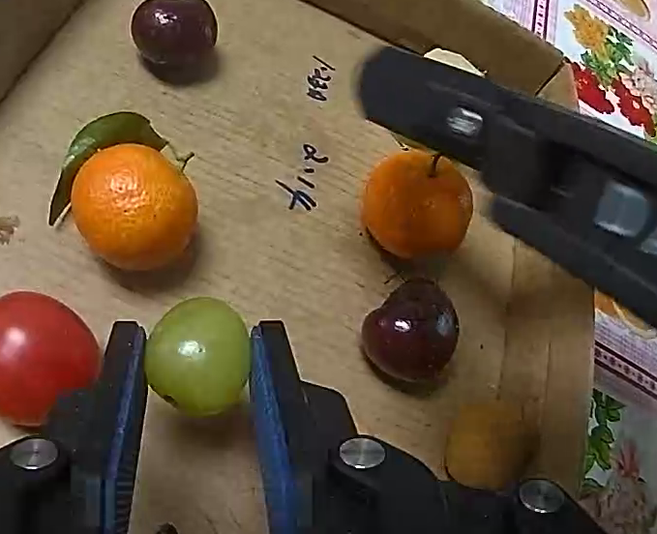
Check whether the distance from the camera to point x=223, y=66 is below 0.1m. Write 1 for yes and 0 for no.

0

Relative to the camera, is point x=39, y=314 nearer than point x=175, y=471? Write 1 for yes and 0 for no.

1

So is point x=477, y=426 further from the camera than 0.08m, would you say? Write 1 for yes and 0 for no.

1

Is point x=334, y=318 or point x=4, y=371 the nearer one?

Point x=4, y=371.

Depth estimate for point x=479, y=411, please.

Approximately 0.171m.

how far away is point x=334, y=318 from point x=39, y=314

Approximately 0.089m.

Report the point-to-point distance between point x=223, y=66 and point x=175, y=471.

Approximately 0.142m.

